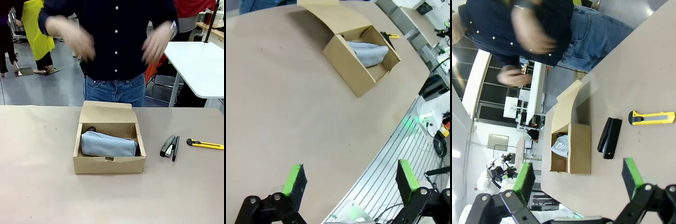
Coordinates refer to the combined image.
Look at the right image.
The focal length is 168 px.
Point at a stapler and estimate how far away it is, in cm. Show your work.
Location: (610, 137)
Edge pixels: (603, 158), (614, 118)
Size in pixels = √((614 - 603)² + (158 - 118)²) = 41 px
Physical size ≈ 11.9 cm
Depth = focal length · physical size / size in pixels = 168 · 11.9 / 41 = 48.8 cm
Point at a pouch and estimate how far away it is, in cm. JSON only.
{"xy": [560, 145], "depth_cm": 73.0}
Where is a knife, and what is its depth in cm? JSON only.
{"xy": [652, 117], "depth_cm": 36.0}
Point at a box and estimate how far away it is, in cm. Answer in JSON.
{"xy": [578, 149], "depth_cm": 58.9}
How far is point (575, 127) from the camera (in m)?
0.608
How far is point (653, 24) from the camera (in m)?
0.379
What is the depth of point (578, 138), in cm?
60.1
